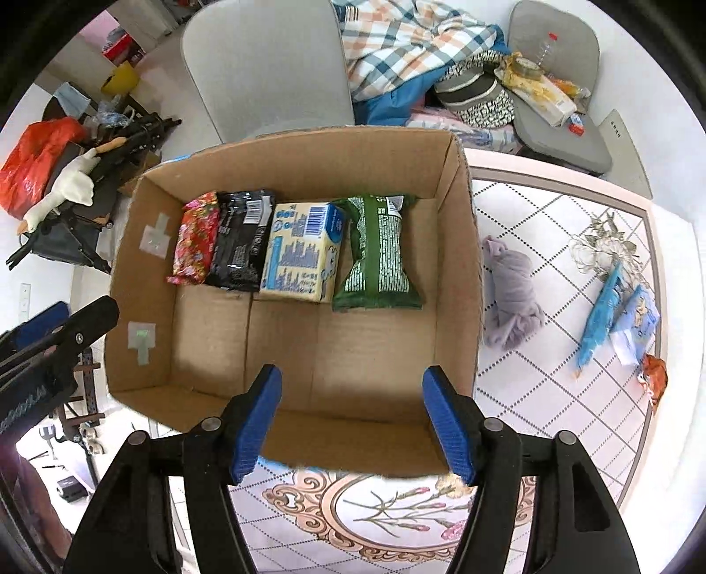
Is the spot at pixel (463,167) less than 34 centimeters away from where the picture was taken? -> Yes
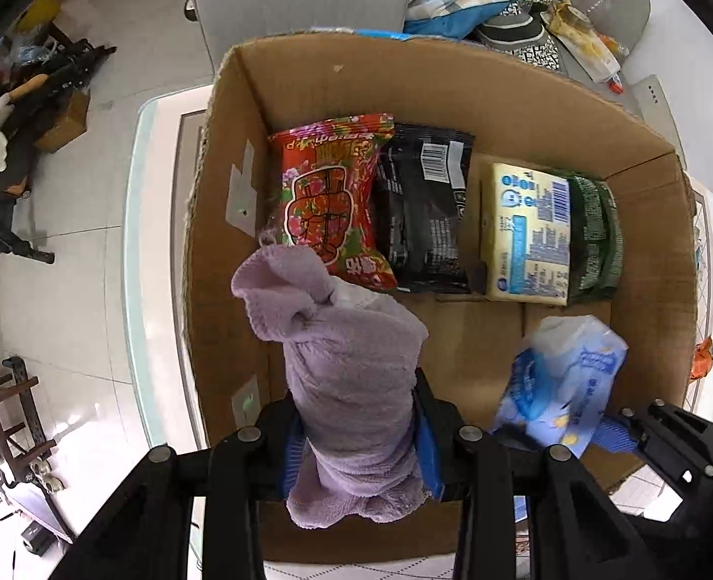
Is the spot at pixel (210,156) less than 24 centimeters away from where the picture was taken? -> Yes
